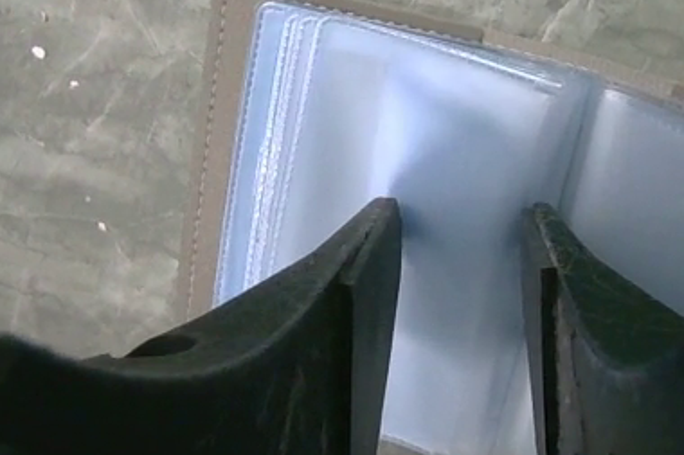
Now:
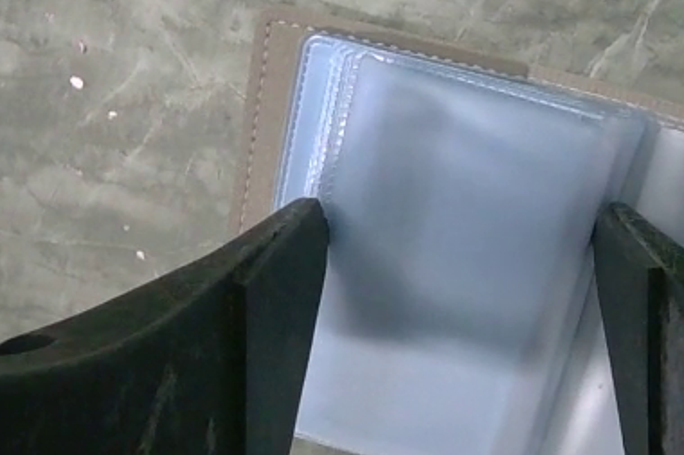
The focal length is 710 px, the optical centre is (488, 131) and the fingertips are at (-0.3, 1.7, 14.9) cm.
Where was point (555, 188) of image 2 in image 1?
[509, 150]
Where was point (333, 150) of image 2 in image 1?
[289, 113]
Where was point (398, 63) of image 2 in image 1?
[353, 29]
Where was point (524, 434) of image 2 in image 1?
[481, 406]
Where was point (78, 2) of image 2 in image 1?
out of view
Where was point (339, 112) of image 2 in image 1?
[294, 75]
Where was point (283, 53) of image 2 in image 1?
[240, 20]
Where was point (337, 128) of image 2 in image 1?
[293, 92]
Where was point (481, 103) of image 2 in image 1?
[435, 65]
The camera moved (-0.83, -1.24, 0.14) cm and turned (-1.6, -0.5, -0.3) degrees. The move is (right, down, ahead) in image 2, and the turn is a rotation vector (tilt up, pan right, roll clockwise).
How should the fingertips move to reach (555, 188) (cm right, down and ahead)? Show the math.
Same point in image 1: (509, 150)
Lens distortion: small
With the camera's turn undone = (509, 150) rotated by (1.6, 0.5, 0.3) degrees = (515, 130)
Disparity in y = 130 - 188 = -58 px
Pixels from centre = 130 - 131 = -1 px
Depth = (focal length × move down - pixels from centre × move ahead) / disparity = (710 × (-1.24) - (-1) × 0.14) / (-58) = (-880.4 - (-0.14)) / (-58) = -880.26 / (-58) = 15.2 cm
Right of the camera = (x - centre x) × depth / focal length = (555 - 488) × 15.2 / 710 = 1.4 cm
Down from the camera = (y - centre y) × depth / focal length = (188 - 131) × 15.2 / 710 = 1.2 cm
Offset = (right, down, depth) - fingertips = (1.4, 1.2, 15.2) - (-0.3, 1.7, 14.9) = (1.7, -0.5, 0.3) cm
Between the fingers? maybe
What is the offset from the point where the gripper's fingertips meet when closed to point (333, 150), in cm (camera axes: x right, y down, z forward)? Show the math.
Same point in image 1: (289, 113)
Lens distortion: small
With the camera's turn undone = (289, 113) rotated by (1.6, 0.5, 0.3) degrees = (296, 92)
Disparity in y = 92 - 150 = -58 px
Pixels from centre = 92 - 131 = -39 px
Depth = (focal length × move down - pixels from centre × move ahead) / disparity = (710 × (-1.24) - (-39) × 0.14) / (-58) = (-880.4 - (-5.46)) / (-58) = -874.94 / (-58) = 15.1 cm
Right of the camera = (x - centre x) × depth / focal length = (333 - 488) × 15.1 / 710 = -3.3 cm
Down from the camera = (y - centre y) × depth / focal length = (150 - 131) × 15.1 / 710 = 0.4 cm
Offset = (right, down, depth) - fingertips = (-3.3, 0.4, 15.1) - (-0.3, 1.7, 14.9) = (-3.0, -1.3, 0.2) cm
Between the fingers? maybe
